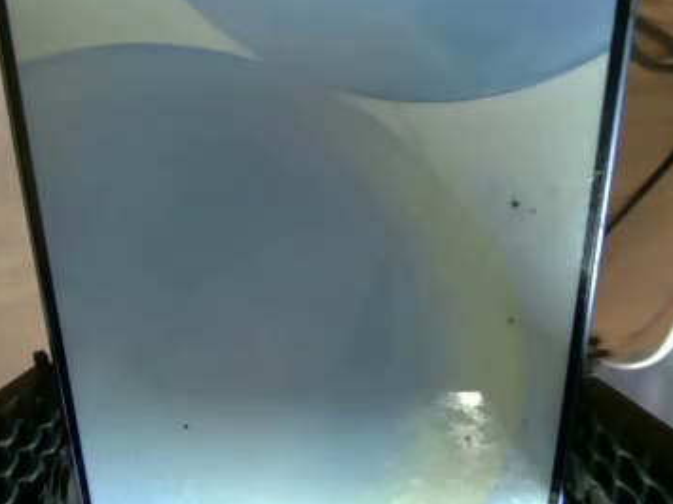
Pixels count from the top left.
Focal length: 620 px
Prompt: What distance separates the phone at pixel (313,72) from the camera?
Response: around 0.075 m

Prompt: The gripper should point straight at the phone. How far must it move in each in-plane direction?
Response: 0.001 m left and 0.051 m up

